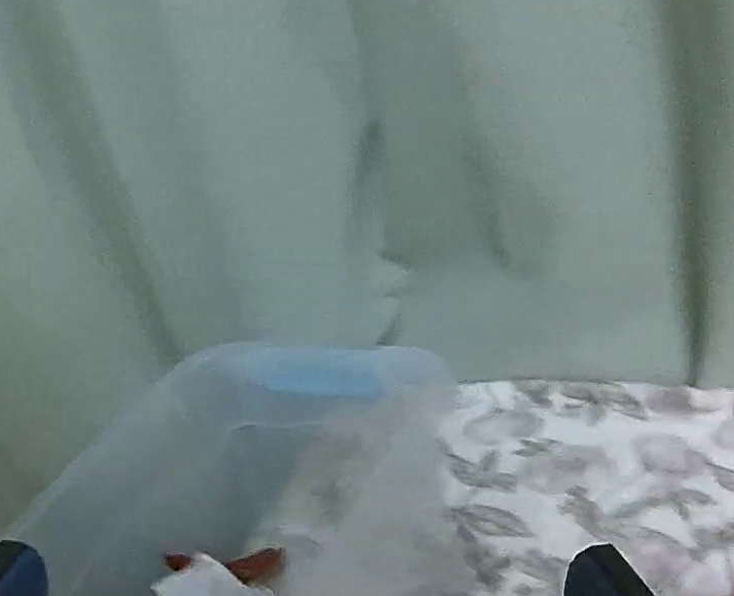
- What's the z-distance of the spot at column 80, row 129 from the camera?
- about 17.3 in
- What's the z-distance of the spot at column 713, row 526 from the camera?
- about 14.3 in
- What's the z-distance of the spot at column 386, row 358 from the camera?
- about 14.4 in
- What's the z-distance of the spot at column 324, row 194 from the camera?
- about 20.3 in
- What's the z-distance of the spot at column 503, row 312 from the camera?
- about 20.8 in
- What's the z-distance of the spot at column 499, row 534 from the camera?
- about 16.5 in
